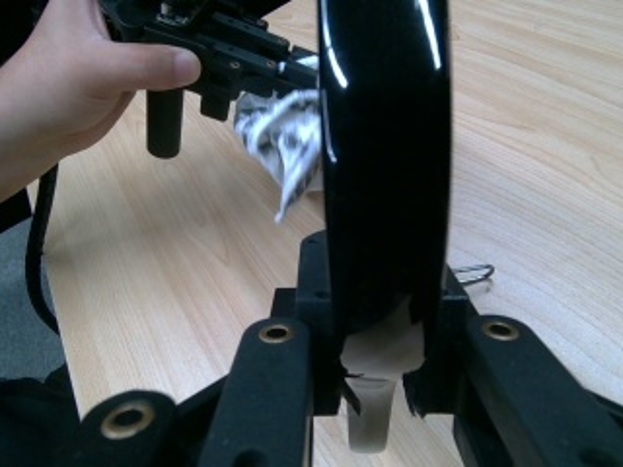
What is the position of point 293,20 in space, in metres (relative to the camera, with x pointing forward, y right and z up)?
(0.507, -0.022, 0.256)

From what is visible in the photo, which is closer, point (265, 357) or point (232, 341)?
point (265, 357)

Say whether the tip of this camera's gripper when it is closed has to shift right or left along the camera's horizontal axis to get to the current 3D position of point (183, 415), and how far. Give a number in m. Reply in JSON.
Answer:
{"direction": "left", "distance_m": 0.032}

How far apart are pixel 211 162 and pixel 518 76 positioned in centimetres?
26.8

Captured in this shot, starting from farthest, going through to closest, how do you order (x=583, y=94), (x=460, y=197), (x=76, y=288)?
(x=76, y=288) → (x=583, y=94) → (x=460, y=197)

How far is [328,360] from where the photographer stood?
0.08 metres

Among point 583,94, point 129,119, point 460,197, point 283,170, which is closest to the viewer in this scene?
point 283,170

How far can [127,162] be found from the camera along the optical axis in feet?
1.37

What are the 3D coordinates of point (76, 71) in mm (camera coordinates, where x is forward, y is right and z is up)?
(221, -121, 84)

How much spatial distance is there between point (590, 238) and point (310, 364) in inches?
9.15

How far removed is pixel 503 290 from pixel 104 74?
0.24 meters

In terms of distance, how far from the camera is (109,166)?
42.3 cm

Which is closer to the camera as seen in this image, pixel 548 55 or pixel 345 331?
pixel 345 331

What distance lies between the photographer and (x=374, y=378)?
0.251 ft

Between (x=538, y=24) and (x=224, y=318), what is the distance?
0.37 m

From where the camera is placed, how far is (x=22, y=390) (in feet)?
1.21

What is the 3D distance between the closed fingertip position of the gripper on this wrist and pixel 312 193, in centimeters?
21.1

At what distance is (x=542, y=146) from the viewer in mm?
284

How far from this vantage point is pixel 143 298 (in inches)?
12.03

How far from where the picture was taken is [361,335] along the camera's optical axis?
0.216 feet

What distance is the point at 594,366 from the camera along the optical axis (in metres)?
0.20

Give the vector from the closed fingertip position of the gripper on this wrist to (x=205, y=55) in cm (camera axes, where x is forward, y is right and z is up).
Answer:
(11.3, -6.9, 10.1)

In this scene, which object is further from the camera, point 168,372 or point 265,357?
point 168,372

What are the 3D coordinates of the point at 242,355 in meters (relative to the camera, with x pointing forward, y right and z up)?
(0.067, -0.011, -0.019)

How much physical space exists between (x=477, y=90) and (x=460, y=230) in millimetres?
143

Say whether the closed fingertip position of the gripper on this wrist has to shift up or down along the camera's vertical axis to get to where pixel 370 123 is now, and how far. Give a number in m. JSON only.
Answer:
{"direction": "up", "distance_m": 0.020}

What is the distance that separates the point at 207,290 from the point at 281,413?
0.25m
